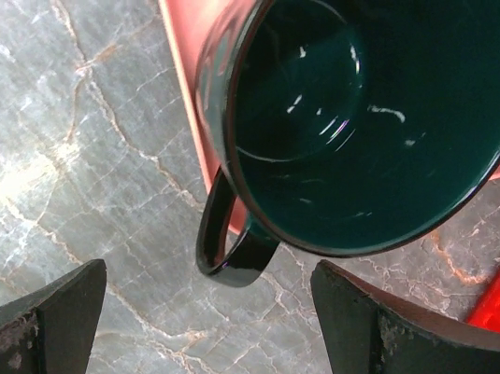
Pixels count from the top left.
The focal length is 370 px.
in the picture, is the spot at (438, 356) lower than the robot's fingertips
Yes

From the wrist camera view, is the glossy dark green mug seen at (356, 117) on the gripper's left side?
No

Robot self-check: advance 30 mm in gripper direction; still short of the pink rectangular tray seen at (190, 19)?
Yes

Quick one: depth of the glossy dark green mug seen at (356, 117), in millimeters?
165 mm

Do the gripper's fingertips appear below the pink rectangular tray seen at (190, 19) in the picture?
Yes

